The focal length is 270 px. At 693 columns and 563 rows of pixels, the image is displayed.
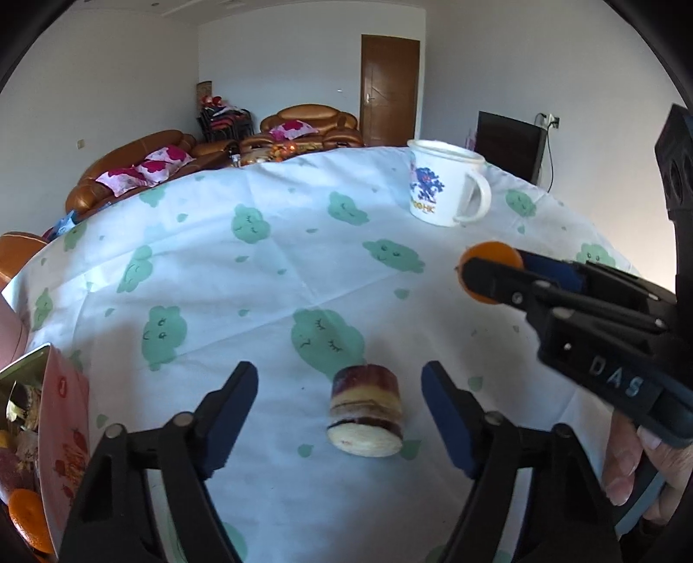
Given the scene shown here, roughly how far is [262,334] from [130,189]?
7.534 ft

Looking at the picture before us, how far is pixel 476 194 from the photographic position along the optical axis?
0.27m

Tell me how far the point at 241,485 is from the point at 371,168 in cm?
38.8

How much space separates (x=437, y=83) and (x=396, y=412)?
3.97m

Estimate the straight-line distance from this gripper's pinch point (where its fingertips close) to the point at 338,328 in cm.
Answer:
5.5

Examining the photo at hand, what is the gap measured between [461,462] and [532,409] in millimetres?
117

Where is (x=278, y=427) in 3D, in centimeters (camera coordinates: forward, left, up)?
(13.0, 3.3, -7.2)

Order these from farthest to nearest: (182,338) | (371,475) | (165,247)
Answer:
1. (165,247)
2. (182,338)
3. (371,475)

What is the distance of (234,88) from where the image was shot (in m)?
2.96

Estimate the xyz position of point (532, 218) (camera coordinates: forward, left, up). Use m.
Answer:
(0.291, -0.274, 0.111)

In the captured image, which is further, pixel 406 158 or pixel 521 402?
pixel 406 158

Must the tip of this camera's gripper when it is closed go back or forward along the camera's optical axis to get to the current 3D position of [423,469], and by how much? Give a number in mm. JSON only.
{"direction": "back", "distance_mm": 19}

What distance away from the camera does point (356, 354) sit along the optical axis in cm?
16.8

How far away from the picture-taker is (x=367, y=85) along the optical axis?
3.04 meters

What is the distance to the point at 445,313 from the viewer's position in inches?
7.64

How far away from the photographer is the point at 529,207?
0.988ft

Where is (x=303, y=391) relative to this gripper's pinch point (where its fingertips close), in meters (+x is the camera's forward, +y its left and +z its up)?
(0.017, 0.021, -0.021)

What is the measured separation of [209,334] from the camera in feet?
0.58

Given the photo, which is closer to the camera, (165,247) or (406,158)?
(165,247)

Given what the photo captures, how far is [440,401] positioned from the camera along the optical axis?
0.09 m

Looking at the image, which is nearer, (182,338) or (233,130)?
(182,338)

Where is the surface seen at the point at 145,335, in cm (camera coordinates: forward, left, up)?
(17.2, 15.7, -3.2)

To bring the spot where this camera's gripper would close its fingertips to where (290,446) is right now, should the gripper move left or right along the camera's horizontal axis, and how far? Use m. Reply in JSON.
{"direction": "left", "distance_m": 0.025}

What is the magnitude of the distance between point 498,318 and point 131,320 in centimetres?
31.7

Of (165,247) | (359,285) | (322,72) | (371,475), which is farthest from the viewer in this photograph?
(322,72)

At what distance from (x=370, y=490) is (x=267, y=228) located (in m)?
0.27

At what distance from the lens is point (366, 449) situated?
0.358 ft
